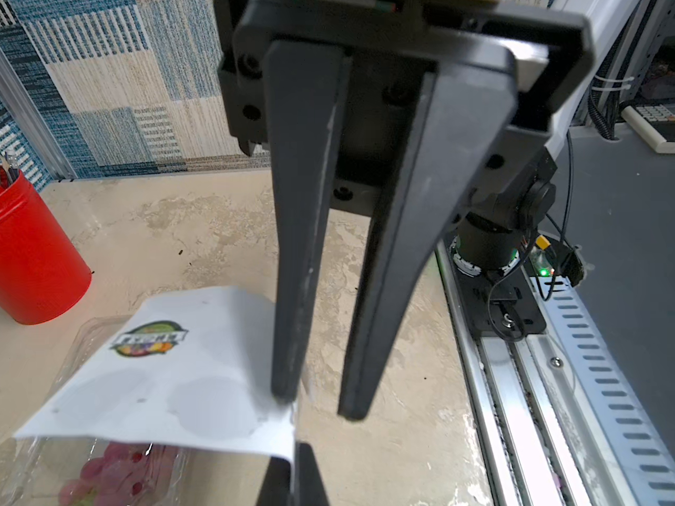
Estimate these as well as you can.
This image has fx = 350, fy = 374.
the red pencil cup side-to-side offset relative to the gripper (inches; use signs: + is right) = -12
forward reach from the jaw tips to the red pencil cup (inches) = 11
